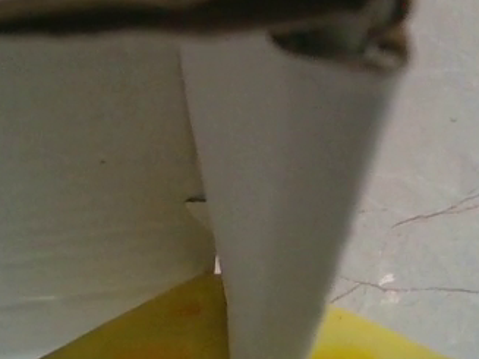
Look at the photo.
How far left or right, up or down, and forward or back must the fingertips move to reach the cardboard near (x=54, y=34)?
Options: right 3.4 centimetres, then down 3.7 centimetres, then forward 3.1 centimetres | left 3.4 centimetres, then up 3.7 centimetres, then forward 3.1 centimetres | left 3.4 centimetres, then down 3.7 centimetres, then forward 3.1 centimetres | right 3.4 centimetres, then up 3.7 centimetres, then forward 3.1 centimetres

left 3.4 centimetres, then up 3.7 centimetres, then forward 3.1 centimetres

